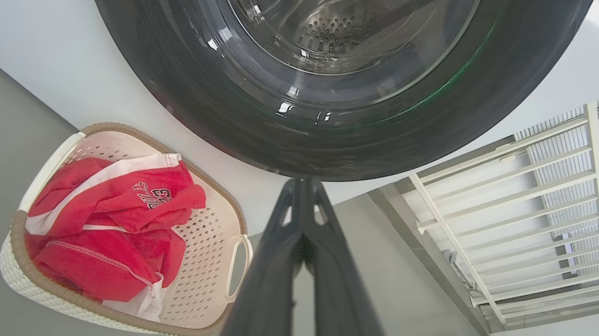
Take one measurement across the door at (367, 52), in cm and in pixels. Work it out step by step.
True span ≈ 45.5 cm
Opposite edges: (121, 52), (563, 52)
Apparent span = 563 − 121 = 442 px
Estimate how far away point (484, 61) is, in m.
0.306
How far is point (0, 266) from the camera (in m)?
0.321
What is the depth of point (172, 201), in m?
0.396
